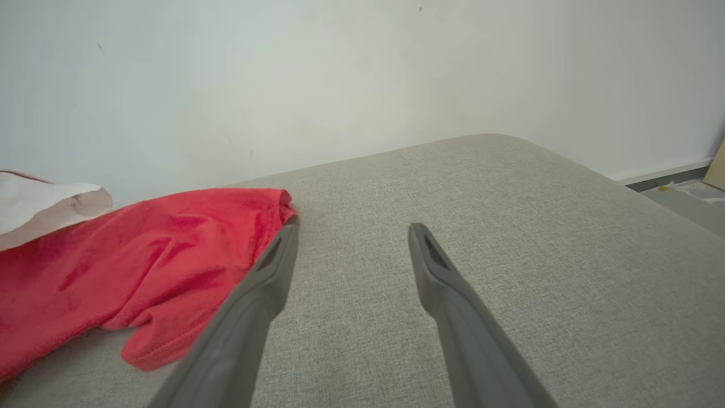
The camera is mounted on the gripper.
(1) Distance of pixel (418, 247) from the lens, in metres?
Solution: 0.098 m, roughly.
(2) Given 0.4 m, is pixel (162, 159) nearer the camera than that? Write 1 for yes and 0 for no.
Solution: 0
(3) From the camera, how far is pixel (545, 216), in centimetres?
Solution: 25.4 cm.
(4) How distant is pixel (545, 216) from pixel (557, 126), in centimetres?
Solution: Looks like 53.4 cm.
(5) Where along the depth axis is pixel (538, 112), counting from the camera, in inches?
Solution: Around 24.4 in.
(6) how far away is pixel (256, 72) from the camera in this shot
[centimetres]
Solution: The depth is 51.4 cm.
